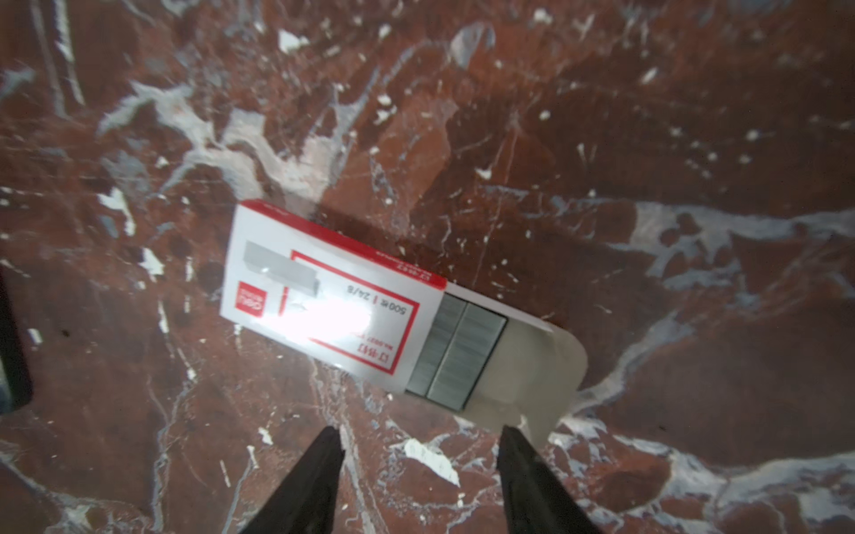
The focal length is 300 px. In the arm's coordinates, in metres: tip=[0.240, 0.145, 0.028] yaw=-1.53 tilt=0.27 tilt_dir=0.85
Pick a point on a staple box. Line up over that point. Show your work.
Staple box: pixel (323, 297)
Going straight down, the gripper lands at: (424, 395)
Gap right in the picture: about -0.030 m
Gap up in the picture: about 0.040 m
Picture right, in the arm's axes = (cos(yaw), sin(yaw)) = (cos(-1.53), sin(-1.53)) = (0.041, -0.999)
Picture up, in the arm's axes = (-sin(yaw), cos(yaw)) = (0.999, 0.041)
Move = gap right * picture right + gap up * picture up = -0.030 * (0.041, -0.999) + 0.040 * (0.999, 0.041) = (0.039, 0.032) m
New position = tip + move = (0.240, 0.145) + (0.039, 0.032) = (0.279, 0.177) m
Distance to move = sqrt(0.039^2 + 0.032^2) = 0.050 m
Lined up to begin with (within 0.02 m)? 0.050 >= 0.02, so no
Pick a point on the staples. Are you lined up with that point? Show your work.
Staples: pixel (455, 352)
Going straight down, the gripper lands at: (424, 395)
Gap right in the picture: about 0.012 m
Gap up in the picture: about 0.023 m
Picture right, in the arm's axes = (cos(yaw), sin(yaw)) = (cos(-1.53), sin(-1.53)) = (0.041, -0.999)
Picture up, in the arm's axes = (-sin(yaw), cos(yaw)) = (0.999, 0.041)
Move = gap right * picture right + gap up * picture up = 0.012 * (0.041, -0.999) + 0.023 * (0.999, 0.041) = (0.023, -0.011) m
New position = tip + move = (0.240, 0.145) + (0.023, -0.011) = (0.263, 0.134) m
Distance to move = sqrt(0.023^2 + (-0.011)^2) = 0.025 m
Lined up (within 0.02 m)? 0.025 >= 0.02, so no
